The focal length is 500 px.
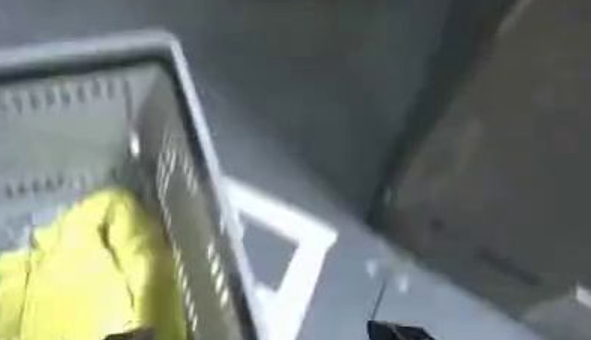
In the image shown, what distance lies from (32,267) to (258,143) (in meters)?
0.36

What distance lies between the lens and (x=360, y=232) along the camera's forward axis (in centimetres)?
71.2

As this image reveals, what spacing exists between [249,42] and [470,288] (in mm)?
514

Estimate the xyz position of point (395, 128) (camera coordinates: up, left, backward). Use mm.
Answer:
(64, -155, -815)

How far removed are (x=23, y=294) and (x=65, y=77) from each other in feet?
0.84

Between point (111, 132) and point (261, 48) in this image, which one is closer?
point (111, 132)

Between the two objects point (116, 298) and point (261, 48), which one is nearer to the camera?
point (116, 298)

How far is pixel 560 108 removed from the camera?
436mm

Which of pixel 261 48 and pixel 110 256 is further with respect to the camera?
pixel 261 48

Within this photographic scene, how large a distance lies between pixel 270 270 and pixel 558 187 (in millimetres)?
345

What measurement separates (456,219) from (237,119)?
0.35 metres

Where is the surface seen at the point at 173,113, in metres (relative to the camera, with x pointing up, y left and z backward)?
(0.060, 0.129, -0.520)

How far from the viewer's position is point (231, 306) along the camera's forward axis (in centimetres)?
41.7

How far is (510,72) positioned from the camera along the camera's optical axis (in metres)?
0.45

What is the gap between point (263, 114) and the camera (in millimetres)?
779

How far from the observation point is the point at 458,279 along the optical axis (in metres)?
0.69

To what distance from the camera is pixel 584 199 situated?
0.48 meters

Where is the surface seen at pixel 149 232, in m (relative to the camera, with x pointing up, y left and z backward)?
(-0.080, 0.186, -0.611)

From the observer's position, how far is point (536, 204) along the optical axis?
52.2 cm

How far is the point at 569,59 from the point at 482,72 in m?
0.09

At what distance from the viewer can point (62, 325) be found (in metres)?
0.52
